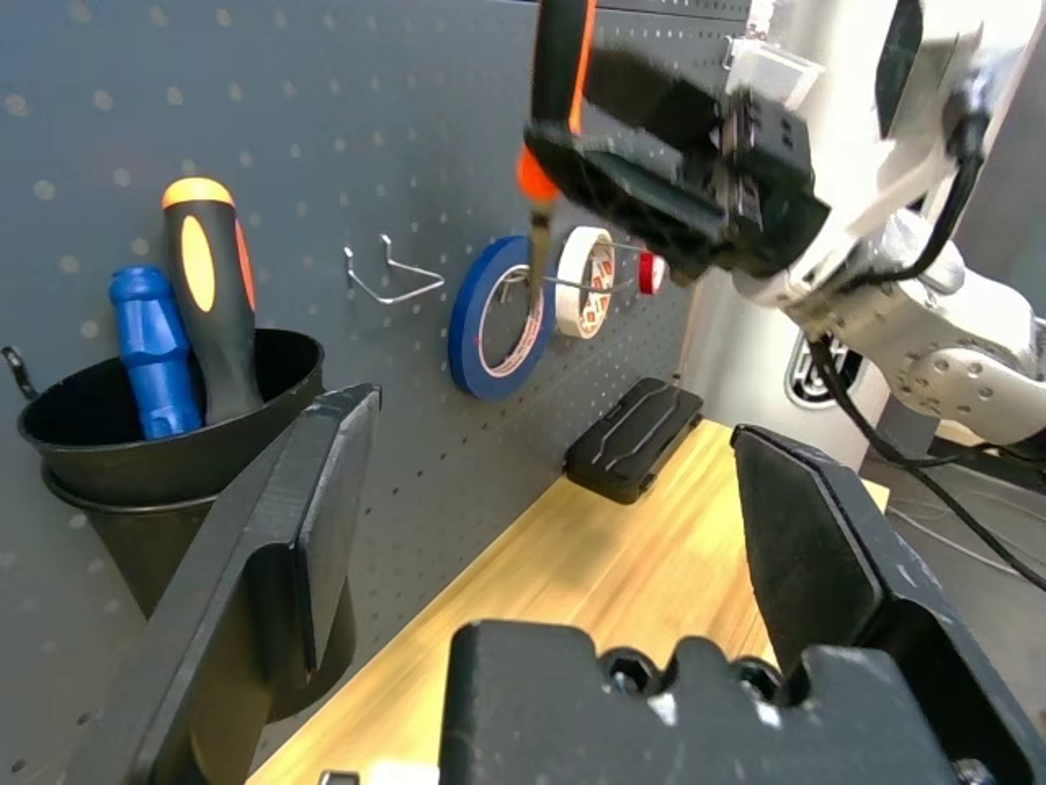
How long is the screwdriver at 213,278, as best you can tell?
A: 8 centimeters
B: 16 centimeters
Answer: A
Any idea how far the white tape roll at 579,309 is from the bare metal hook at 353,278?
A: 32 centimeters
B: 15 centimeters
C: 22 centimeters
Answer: C
